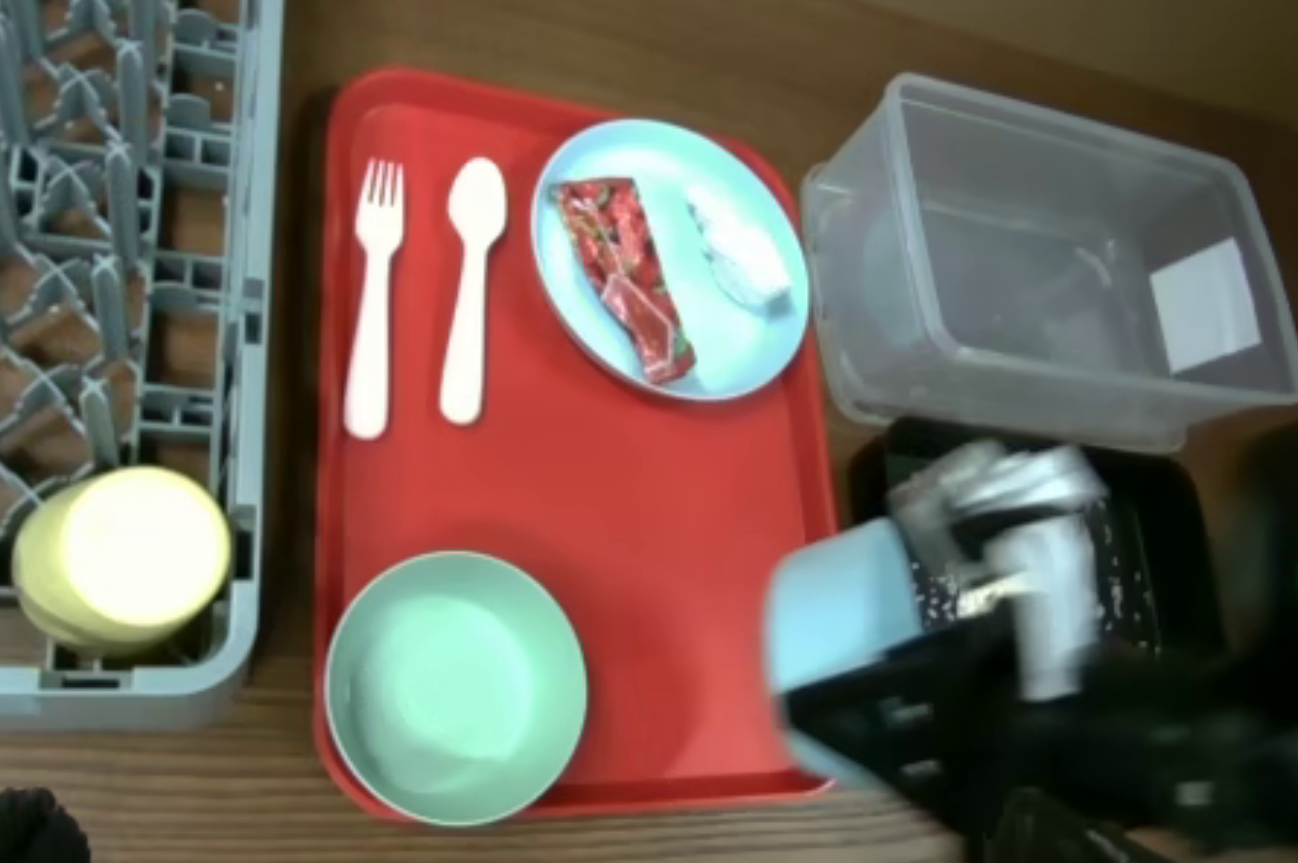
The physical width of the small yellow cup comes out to 0.078 m.
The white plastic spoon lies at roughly 0.524 m from the camera.
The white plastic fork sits 0.493 m from the camera.
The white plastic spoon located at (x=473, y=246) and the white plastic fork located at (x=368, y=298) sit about 0.070 m from each other.
